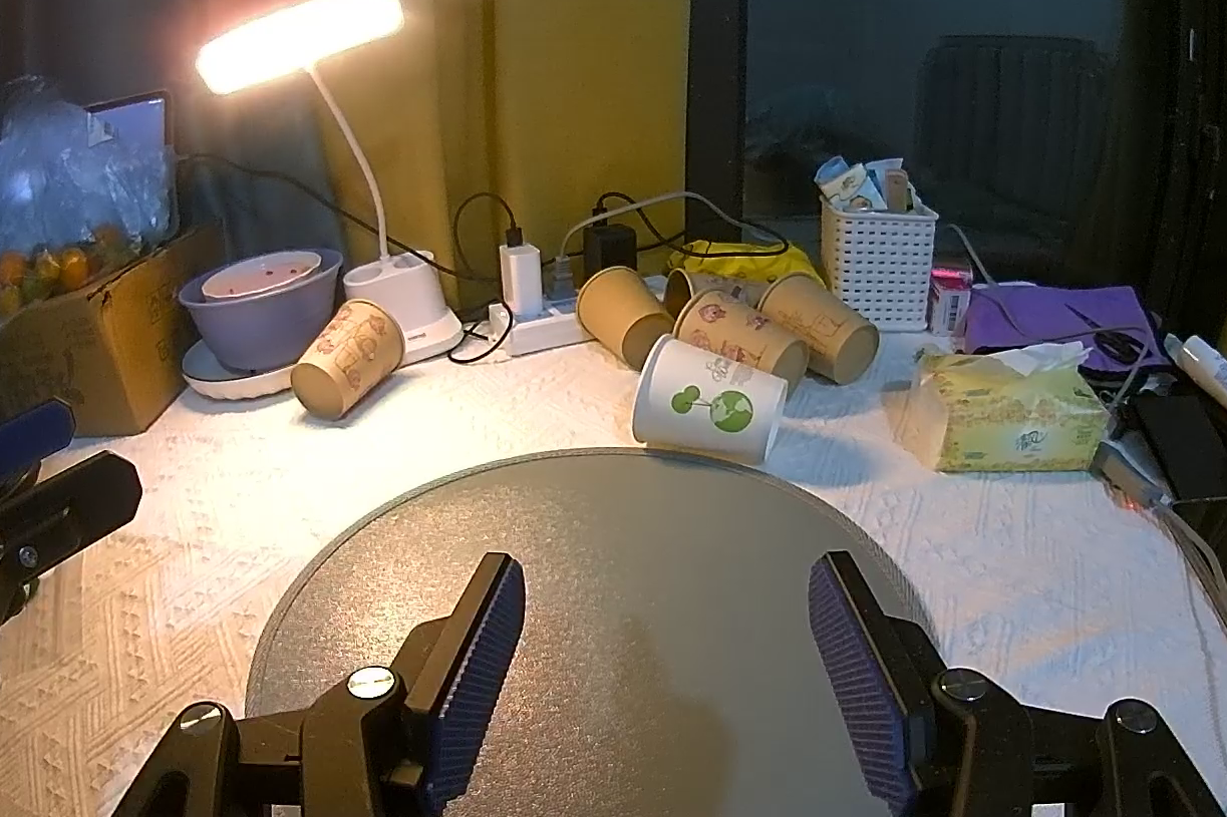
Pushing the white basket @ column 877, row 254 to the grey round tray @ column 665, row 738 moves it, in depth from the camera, closer
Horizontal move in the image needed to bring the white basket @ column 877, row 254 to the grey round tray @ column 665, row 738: left.
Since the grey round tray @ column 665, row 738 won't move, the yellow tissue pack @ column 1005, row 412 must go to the left in the image to meet it.
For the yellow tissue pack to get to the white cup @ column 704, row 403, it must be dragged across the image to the left.
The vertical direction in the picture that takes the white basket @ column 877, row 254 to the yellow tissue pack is down.
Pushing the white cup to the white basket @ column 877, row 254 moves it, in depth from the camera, farther
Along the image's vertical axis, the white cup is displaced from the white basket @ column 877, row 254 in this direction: down.
